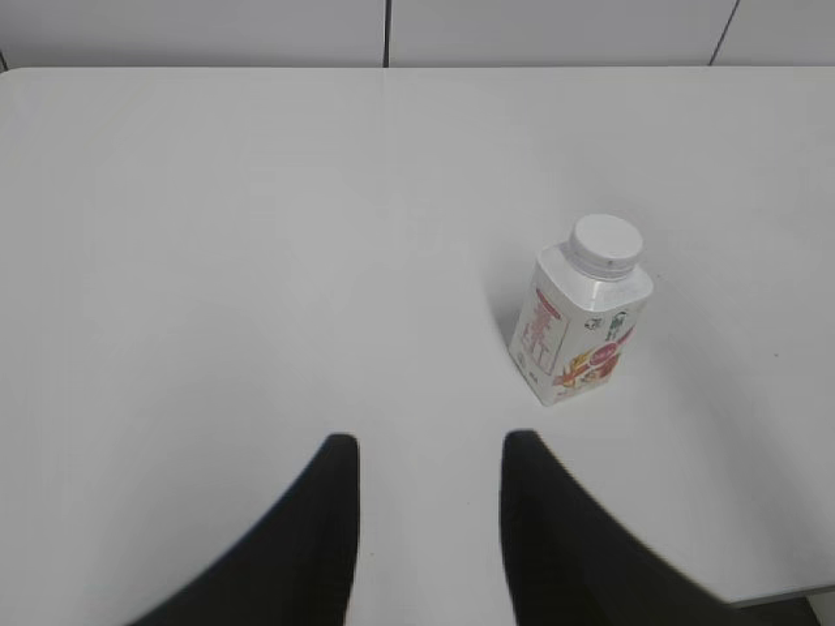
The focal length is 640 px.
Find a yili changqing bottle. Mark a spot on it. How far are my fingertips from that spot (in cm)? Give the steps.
Where the fingertips would meet: at (432, 481), depth ≈ 12.0 cm
Yili changqing bottle: at (579, 318), depth ≈ 36.7 cm
Forward = object depth - fingertip depth = 36.7 - 12.0 = 24.7 cm
Right of the fingertips ≈ 9.0 cm
Down from the fingertips ≈ -2.0 cm
Distance = √(forward² + right² + down²) = √(24.7² + 9.0² + (-2.0)²) = 26.4 cm
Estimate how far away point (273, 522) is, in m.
0.088
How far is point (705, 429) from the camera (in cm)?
40.8
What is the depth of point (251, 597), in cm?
7.1
